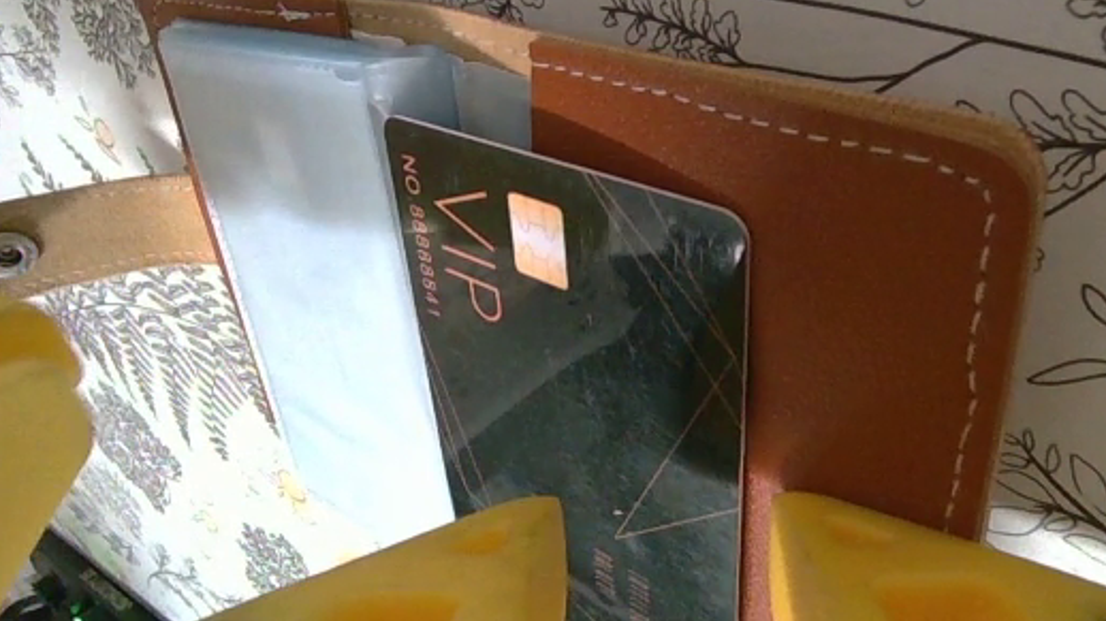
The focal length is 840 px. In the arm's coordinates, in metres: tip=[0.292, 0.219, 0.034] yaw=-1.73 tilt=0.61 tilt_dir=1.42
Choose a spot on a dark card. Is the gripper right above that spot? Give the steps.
Dark card: pixel (581, 295)
Going straight down, the gripper lands at: (704, 491)
Offset right in the image ≈ -0.017 m
Offset up in the image ≈ 0.022 m
Image right, in the arm's axes = (cos(yaw), sin(yaw)) = (cos(-1.73), sin(-1.73)) = (-0.159, -0.987)
Image up, in the arm's axes = (-sin(yaw), cos(yaw)) = (0.987, -0.159)
Move = offset right * image right + offset up * image up = -0.017 * (-0.159, -0.987) + 0.022 * (0.987, -0.159) = (0.024, 0.013) m
Goal = tip + move = (0.292, 0.219) + (0.024, 0.013) = (0.316, 0.232) m
Distance to move = sqrt(0.024^2 + 0.013^2) = 0.027 m
Lined up (within 0.02 m)? 0.027 >= 0.02, so no
